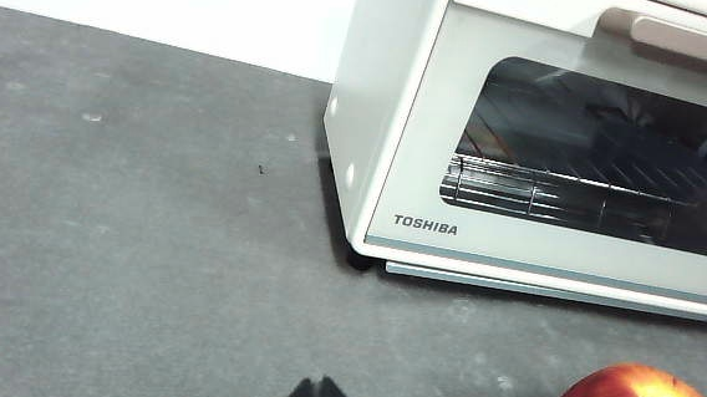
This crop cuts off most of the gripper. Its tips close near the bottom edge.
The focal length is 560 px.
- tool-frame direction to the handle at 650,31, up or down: up
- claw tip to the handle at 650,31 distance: 24 cm
